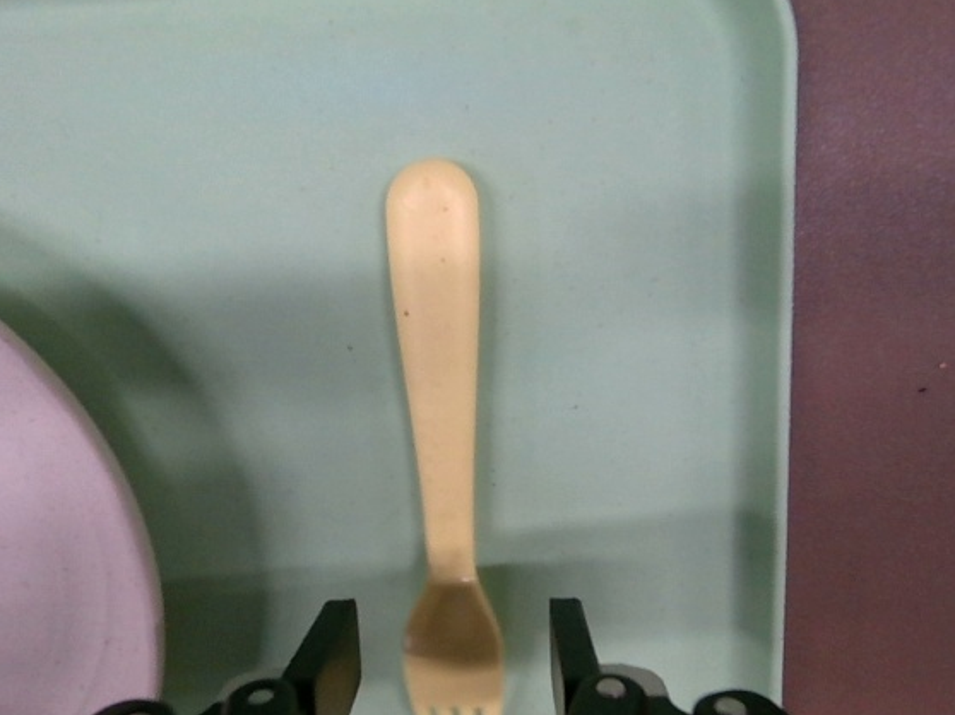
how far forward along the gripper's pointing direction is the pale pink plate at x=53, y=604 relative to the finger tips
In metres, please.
The gripper's remaining advance to be level with the pale pink plate at x=53, y=604 is 0.013 metres.
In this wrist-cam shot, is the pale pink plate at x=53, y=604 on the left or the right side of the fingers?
To center on the pale pink plate at x=53, y=604, the arm must translate left.
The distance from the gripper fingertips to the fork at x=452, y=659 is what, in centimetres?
The Euclidean distance from the gripper fingertips to the fork at x=452, y=659 is 1.4 centimetres.
